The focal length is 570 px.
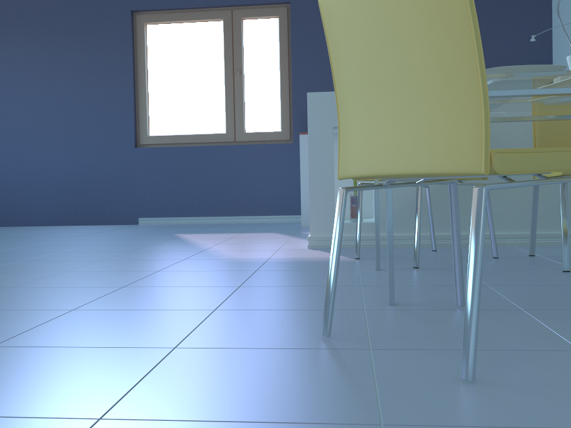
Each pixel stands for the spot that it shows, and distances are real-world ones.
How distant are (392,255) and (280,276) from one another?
24.8 inches

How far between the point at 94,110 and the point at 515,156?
4936mm

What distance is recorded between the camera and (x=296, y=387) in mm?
913

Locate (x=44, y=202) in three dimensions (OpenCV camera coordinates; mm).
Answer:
(-2274, -113, 5412)

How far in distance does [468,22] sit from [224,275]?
141cm

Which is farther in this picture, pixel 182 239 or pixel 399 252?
pixel 182 239

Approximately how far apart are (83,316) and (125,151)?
4050 mm

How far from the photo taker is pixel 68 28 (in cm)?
531

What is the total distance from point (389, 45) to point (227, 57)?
14.4 ft

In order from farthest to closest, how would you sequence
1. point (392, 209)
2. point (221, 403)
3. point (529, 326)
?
point (392, 209), point (529, 326), point (221, 403)

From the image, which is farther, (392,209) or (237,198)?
(237,198)

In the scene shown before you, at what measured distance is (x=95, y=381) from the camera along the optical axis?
0.97 meters

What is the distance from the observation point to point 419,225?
2.16m

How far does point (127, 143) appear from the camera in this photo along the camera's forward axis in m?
5.30

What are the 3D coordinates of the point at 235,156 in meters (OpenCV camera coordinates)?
(-0.46, -0.52, 5.20)

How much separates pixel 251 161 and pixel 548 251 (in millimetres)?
3067

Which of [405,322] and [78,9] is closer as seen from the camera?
[405,322]

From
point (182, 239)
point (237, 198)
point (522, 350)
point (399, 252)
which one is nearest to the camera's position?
point (522, 350)

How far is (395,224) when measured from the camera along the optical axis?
2.91m

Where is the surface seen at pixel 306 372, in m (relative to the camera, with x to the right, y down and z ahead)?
(0.04, 0.27, 0.98)

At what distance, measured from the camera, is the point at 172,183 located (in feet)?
17.3

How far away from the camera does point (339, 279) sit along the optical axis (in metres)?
1.95

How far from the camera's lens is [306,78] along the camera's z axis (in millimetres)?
5101
